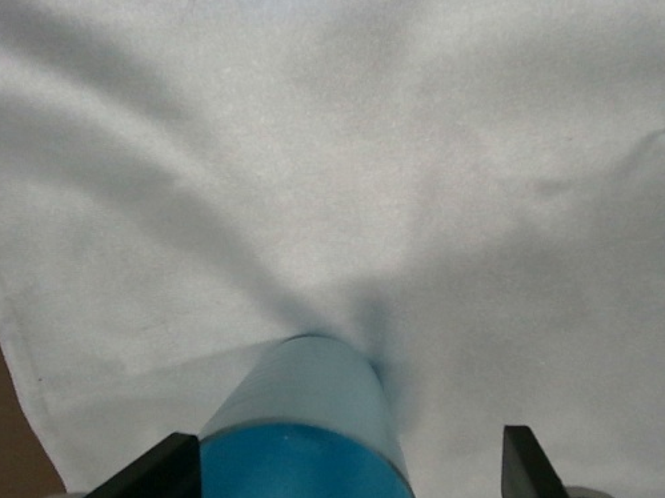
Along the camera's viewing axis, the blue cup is 0.145 meters out.
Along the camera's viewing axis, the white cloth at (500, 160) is 0.200 meters out.
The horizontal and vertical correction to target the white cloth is 0.055 meters right and 0.095 meters up.
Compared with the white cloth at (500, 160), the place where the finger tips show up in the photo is lower.
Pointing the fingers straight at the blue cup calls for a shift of 0.011 meters left and 0.002 meters down.
